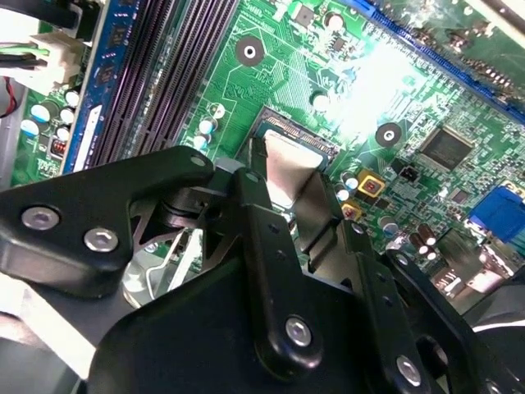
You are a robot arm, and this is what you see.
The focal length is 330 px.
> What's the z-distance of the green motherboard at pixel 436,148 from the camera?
15.8 cm.
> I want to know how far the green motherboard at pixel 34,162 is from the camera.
16.2 cm.
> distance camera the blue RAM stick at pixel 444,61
12.8 cm.
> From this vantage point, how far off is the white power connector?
12.1 cm.
